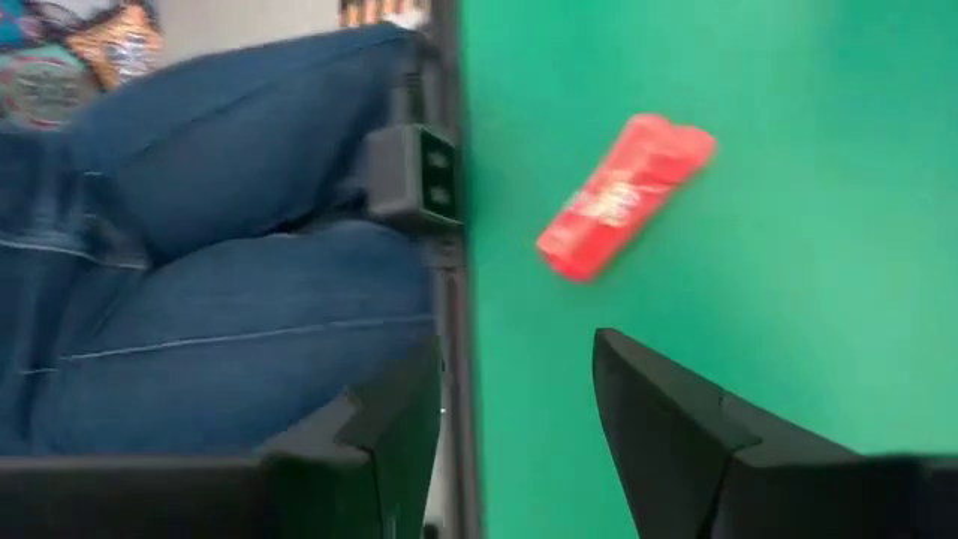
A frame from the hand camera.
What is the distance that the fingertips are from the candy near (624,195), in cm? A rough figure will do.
13 centimeters
